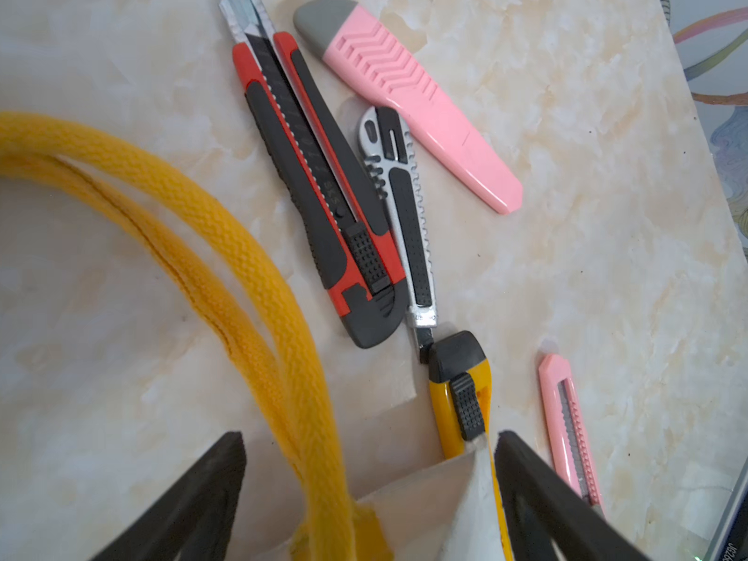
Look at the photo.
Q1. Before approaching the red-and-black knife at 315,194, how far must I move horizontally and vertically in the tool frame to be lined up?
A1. Shift 1.0in left and 2.1in up.

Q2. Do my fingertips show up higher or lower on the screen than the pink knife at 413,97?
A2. In the frame, the fingertips appear lower than the pink knife at 413,97.

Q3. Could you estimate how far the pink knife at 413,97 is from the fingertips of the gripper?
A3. Around 6.2in, I'd say.

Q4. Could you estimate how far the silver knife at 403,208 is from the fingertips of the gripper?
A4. Around 4.2in, I'd say.

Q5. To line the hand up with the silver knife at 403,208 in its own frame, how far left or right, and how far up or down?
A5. It's 0.6in right and 1.7in up.

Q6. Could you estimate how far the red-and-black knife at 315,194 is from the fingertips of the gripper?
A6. Around 4.0in, I'd say.

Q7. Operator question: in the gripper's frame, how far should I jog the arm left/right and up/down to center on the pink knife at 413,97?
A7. It's 0.9in right and 3.6in up.

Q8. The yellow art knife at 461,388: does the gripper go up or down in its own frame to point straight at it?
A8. Shift down.

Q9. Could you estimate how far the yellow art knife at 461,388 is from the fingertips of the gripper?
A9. Around 3.3in, I'd say.

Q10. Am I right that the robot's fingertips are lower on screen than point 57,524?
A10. No.

